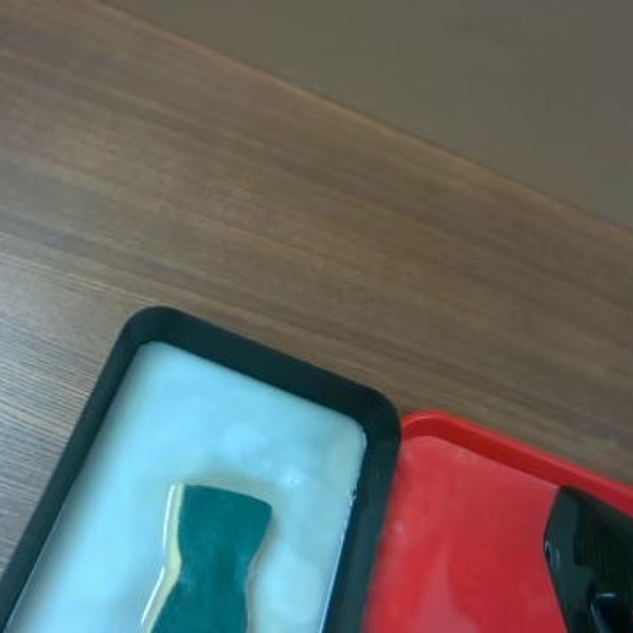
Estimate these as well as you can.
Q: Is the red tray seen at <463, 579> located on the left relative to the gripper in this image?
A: no
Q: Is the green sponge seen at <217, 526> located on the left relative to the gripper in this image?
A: yes
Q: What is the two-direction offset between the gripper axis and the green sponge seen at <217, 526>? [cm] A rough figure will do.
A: left by 3cm / down by 18cm
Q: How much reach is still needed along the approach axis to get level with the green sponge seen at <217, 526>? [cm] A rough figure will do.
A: 17cm
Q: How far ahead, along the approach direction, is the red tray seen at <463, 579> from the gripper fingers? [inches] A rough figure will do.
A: 7in
